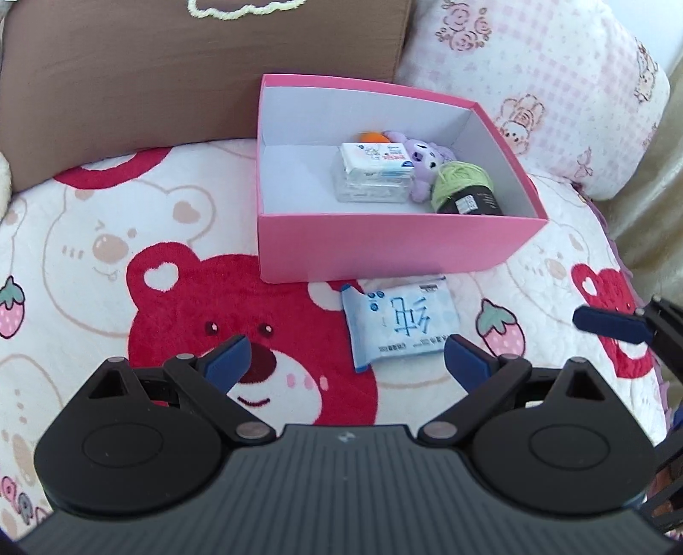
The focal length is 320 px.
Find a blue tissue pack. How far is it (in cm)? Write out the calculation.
Position in the image: (401, 324)
Edge pixels: (395, 286), (409, 355)
Apparent span = √((409 − 395)² + (355 − 286)²) = 70 px
Real span ≈ 6.9 cm
Depth = focal length × real span ÷ apparent span = 320 × 6.9 ÷ 70 = 31.5 cm
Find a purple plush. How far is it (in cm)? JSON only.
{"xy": [421, 155], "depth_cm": 39.1}
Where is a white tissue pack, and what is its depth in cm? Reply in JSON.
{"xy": [376, 160], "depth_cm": 34.2}
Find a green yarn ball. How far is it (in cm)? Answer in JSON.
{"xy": [461, 184], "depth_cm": 33.7}
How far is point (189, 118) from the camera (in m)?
0.333
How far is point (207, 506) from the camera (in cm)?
3.8
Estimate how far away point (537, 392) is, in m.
0.083
